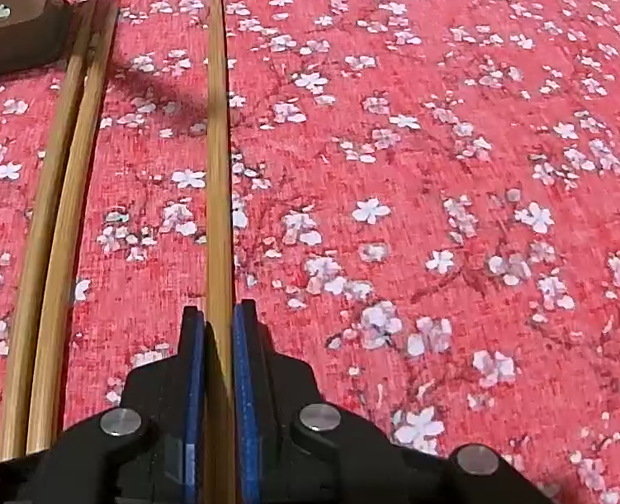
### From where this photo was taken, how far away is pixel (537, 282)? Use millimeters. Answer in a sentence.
From the viewpoint of this photo, pixel (537, 282) is 143 millimeters away.

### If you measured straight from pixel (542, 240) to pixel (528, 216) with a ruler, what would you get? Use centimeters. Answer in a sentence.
The vector from pixel (542, 240) to pixel (528, 216) has a length of 1.0 centimeters.

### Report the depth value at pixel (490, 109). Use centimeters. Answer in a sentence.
The camera is separated from pixel (490, 109) by 18.6 centimeters.

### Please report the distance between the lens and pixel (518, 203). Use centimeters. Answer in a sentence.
The camera is separated from pixel (518, 203) by 16.0 centimeters.

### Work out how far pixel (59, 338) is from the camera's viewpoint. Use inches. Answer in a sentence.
From the viewpoint of this photo, pixel (59, 338) is 5.0 inches away.

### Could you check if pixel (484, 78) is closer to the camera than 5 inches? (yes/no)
No

